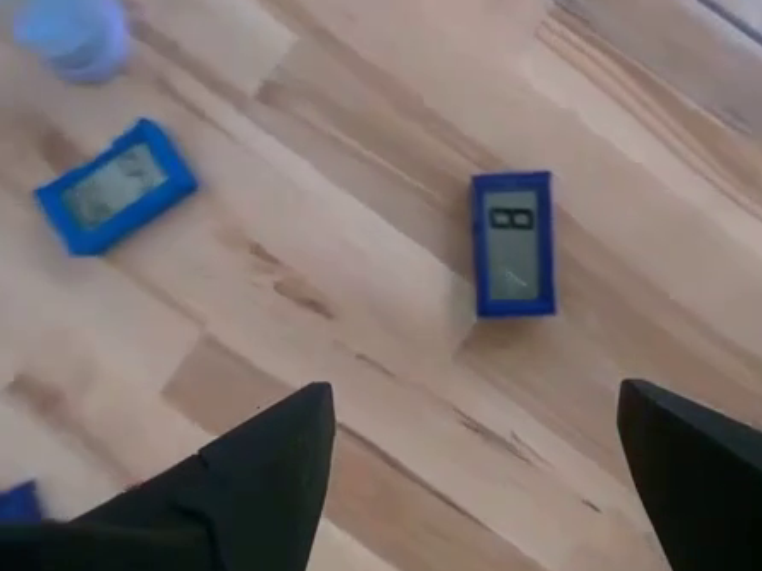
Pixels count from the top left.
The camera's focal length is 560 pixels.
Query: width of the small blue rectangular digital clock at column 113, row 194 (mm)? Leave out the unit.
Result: 35
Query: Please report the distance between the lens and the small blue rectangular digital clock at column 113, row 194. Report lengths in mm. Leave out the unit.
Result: 247
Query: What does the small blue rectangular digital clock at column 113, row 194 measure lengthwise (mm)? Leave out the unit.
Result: 65
